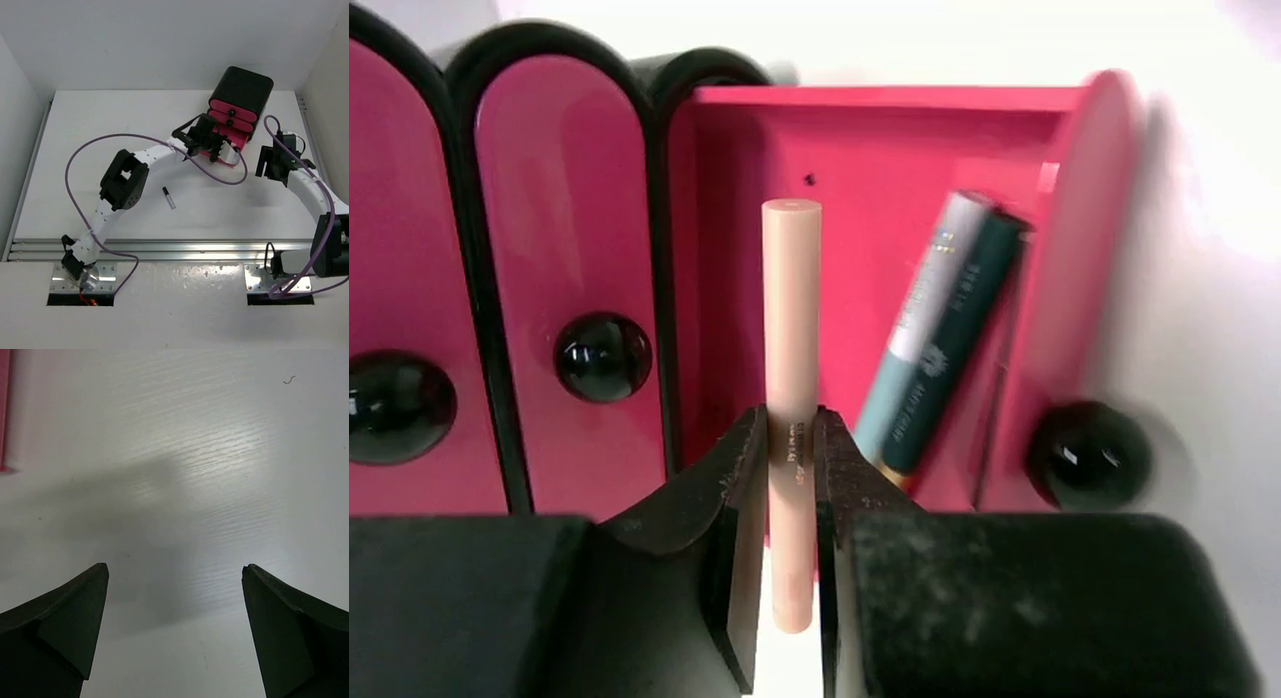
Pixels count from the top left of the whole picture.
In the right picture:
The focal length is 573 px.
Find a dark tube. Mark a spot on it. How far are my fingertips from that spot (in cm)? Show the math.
Where the fingertips would meet: at (794, 420), depth ≈ 14.9 cm
Dark tube: at (970, 328), depth ≈ 16.7 cm
Ahead = object depth - fingertip depth = 16.7 - 14.9 = 1.8 cm
Right of the fingertips ≈ 5.1 cm
Down from the fingertips ≈ -2.5 cm
Distance = sqrt(ahead^2 + right^2 + down^2) = sqrt(1.8^2 + 5.1^2 + (-2.5)^2) = 6.0 cm
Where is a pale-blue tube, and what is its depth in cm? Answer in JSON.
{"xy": [923, 333], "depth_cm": 17.5}
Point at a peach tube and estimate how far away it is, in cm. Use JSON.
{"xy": [790, 349], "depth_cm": 12.5}
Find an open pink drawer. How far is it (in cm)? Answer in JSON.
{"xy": [844, 158], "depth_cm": 19.8}
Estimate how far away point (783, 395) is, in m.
0.13
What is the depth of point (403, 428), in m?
0.15
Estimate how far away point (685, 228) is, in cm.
23.1
